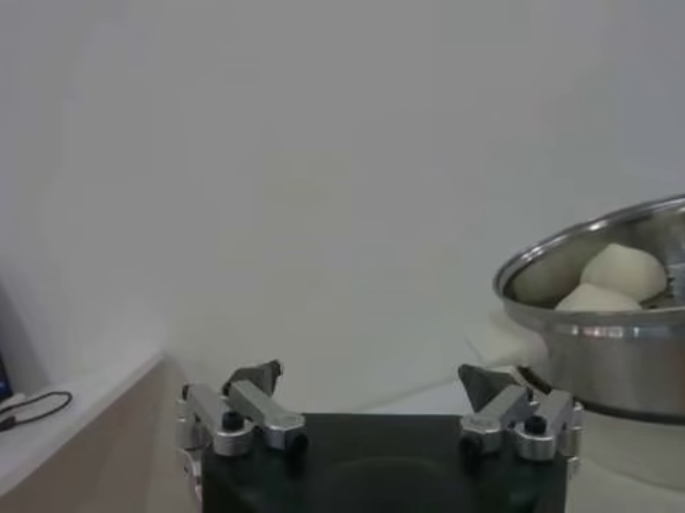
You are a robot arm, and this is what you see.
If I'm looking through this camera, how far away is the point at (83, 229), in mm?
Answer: 739 mm
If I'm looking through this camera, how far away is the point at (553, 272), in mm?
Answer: 459 mm
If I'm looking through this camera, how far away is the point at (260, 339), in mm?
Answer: 744 mm
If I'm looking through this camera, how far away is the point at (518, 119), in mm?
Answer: 663 mm
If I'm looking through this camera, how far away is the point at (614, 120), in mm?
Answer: 653 mm
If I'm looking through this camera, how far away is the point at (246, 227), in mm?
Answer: 718 mm
